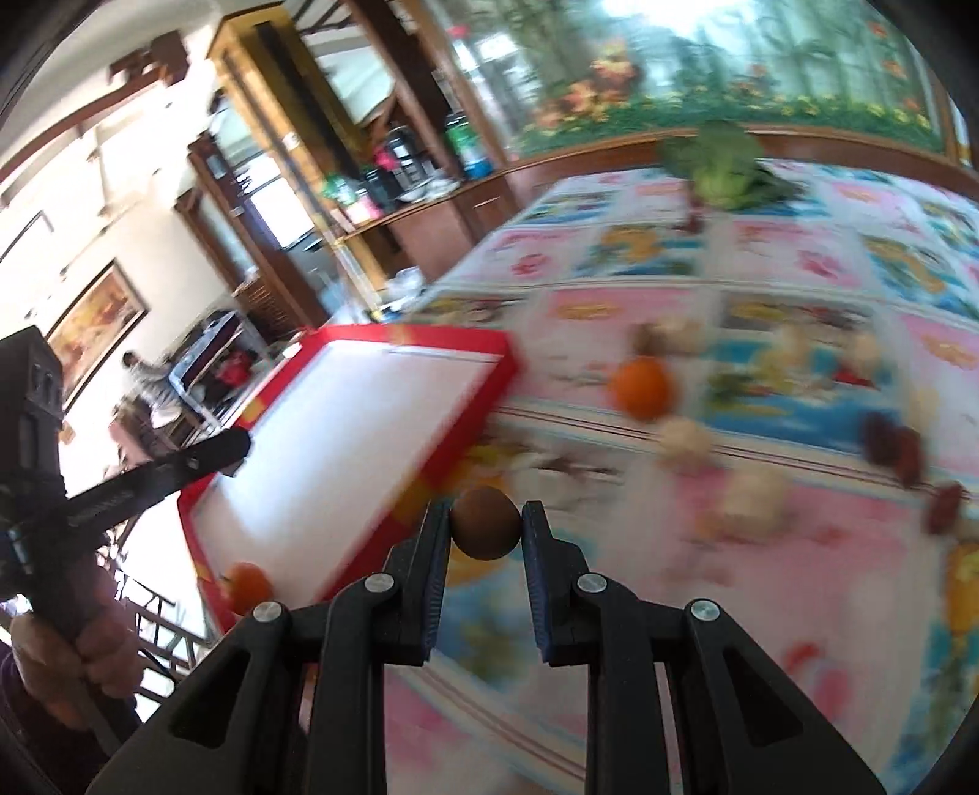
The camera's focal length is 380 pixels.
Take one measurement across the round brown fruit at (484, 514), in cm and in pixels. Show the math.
True size ≈ 2.4 cm
Edges: (481, 486), (489, 560)
Apparent size = √((489 − 481)² + (560 − 486)²) = 74 px
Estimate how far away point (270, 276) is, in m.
3.06
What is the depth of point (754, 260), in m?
0.23
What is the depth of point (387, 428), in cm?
26.5
